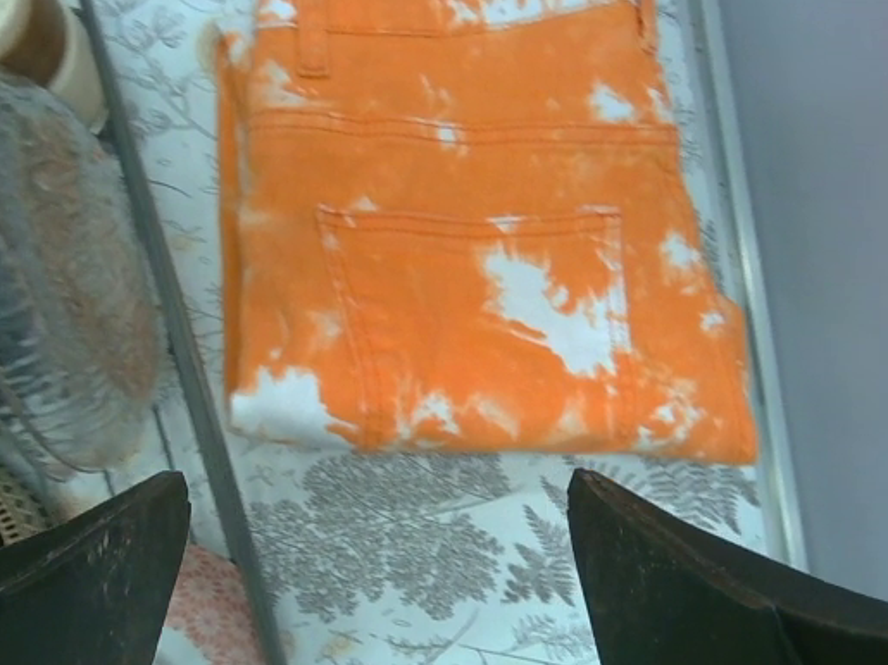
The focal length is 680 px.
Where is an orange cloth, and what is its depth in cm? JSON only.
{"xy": [487, 240], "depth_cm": 32.1}
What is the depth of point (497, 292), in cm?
31.5
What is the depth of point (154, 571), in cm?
12.8
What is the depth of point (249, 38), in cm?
32.0
